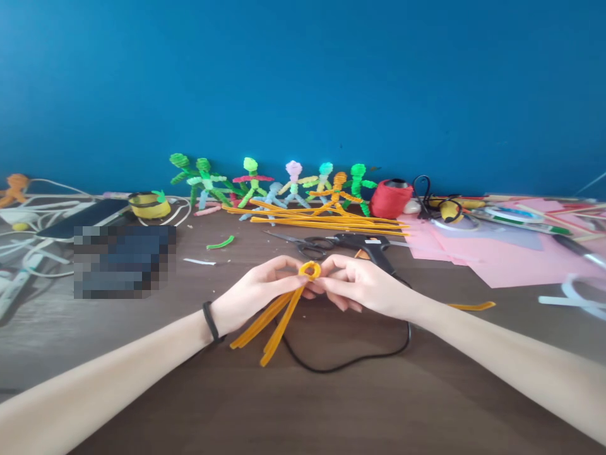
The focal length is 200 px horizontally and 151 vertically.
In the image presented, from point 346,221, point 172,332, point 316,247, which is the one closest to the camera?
point 172,332

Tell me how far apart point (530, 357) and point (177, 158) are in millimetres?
567

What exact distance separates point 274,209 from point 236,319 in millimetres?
282

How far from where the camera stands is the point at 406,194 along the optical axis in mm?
378

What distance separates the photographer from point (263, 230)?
382 millimetres

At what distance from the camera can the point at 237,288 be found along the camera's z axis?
0.671 feet

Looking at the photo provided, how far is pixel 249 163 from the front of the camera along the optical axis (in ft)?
1.252

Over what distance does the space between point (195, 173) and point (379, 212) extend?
1.268 ft

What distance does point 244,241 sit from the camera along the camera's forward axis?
0.358 metres

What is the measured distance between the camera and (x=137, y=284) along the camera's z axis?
290 millimetres

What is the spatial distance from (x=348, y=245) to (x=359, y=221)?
93 millimetres

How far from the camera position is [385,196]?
1.272 feet

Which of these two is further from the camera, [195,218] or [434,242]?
[195,218]

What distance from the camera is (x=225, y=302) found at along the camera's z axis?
190mm

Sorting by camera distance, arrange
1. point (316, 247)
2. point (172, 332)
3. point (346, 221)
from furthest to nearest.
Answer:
point (346, 221), point (316, 247), point (172, 332)

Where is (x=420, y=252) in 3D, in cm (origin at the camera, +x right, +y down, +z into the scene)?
(19.7, 5.6, 34.1)

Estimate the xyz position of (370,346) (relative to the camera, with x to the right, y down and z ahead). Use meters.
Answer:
(0.072, 0.168, 0.213)

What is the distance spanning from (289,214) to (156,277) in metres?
0.264

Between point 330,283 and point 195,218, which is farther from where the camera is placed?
point 195,218

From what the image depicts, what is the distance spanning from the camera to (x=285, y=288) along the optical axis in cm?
20.1

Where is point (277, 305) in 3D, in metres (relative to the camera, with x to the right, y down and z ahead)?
(-0.028, 0.114, 0.220)

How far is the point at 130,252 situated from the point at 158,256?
0.117ft
